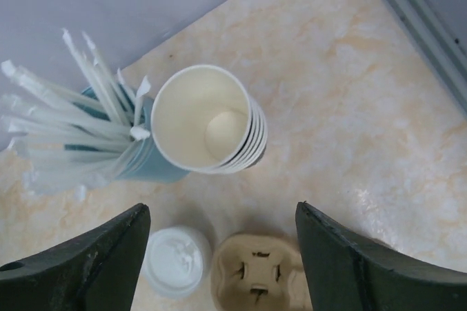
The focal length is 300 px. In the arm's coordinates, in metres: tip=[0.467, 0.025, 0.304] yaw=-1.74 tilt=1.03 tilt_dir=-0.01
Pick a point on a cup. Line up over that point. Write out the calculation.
Cup: pixel (209, 124)
Spot straight below the gripper: (276, 209)
Gap right in the image ~ -0.070 m
Gap up in the image ~ 0.100 m
Image right, in the arm's axes = (cos(yaw), sin(yaw)) = (cos(-1.74), sin(-1.74)) = (-0.168, -0.986)
Image up, in the arm's axes = (-sin(yaw), cos(yaw)) = (0.986, -0.168)
Move = gap right * image right + gap up * image up = -0.070 * (-0.168, -0.986) + 0.100 * (0.986, -0.168) = (0.110, 0.052) m
New position = tip + move = (0.467, 0.025) + (0.110, 0.052) = (0.577, 0.077) m
Length of the move = sqrt(0.110**2 + 0.052**2) = 0.122 m
Lined up already (within 0.02 m)? 0.122 >= 0.02, so no
